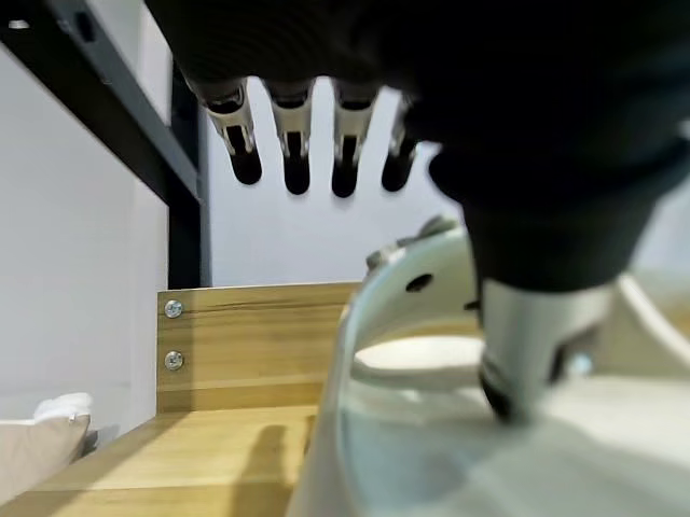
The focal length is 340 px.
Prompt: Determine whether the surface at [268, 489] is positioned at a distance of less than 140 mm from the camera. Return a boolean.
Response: true

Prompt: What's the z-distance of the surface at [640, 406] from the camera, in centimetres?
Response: 8.8 cm

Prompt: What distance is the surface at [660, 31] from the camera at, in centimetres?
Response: 3.9 cm

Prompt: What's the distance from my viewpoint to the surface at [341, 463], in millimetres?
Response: 73 mm

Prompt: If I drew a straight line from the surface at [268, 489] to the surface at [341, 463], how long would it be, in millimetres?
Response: 20 mm

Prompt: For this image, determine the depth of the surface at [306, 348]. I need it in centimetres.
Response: 11.0 cm

